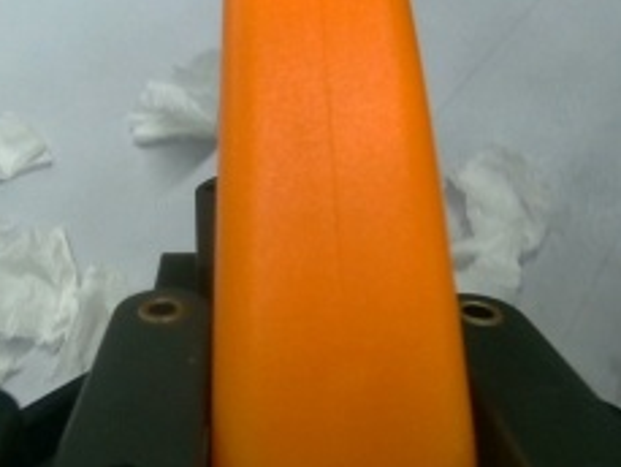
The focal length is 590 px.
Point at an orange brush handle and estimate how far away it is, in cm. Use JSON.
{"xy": [345, 435], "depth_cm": 6.4}
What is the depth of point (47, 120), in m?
0.258
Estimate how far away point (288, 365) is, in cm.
6.7
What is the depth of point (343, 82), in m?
0.082
